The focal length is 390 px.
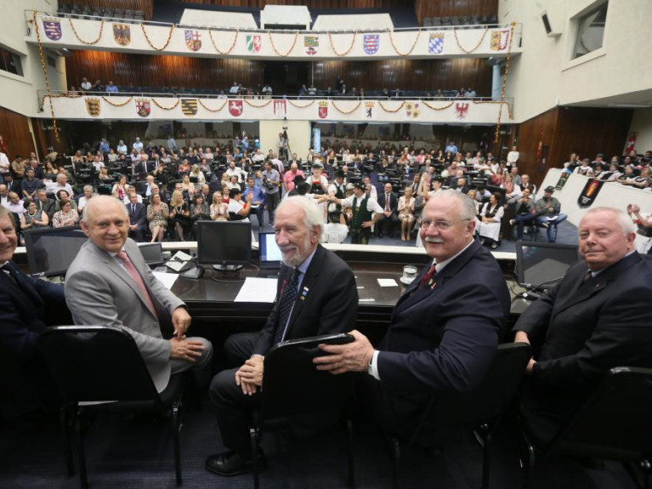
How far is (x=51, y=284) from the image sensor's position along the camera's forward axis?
2218 millimetres

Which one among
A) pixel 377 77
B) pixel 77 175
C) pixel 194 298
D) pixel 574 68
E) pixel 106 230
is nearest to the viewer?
pixel 106 230

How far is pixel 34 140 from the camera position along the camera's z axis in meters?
13.9

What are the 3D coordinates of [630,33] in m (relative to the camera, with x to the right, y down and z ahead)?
(6.82, -4.74, 8.96)

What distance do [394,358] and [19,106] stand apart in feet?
54.1

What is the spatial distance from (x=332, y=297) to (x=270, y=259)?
1343 mm

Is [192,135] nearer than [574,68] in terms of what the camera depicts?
No

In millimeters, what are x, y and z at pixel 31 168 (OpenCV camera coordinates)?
(-6509, -1675, 8252)

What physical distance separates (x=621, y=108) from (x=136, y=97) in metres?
17.1

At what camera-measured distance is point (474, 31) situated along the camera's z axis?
49.5ft

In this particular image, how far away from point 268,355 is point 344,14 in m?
23.1

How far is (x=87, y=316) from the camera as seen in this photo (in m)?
1.74

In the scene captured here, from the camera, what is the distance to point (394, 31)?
15.8 m

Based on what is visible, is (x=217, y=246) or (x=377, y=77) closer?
(x=217, y=246)

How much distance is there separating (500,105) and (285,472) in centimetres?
1671

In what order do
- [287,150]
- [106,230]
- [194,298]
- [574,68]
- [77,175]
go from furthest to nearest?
1. [287,150]
2. [574,68]
3. [77,175]
4. [194,298]
5. [106,230]

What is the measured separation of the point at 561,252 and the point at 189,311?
2.59m

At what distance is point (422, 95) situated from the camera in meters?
19.2

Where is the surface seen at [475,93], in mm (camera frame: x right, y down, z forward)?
(7288, -7397, 19156)

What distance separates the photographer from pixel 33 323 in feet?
6.37

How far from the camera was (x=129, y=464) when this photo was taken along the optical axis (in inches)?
81.6

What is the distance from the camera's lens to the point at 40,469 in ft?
6.58

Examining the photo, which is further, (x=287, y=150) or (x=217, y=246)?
(x=287, y=150)
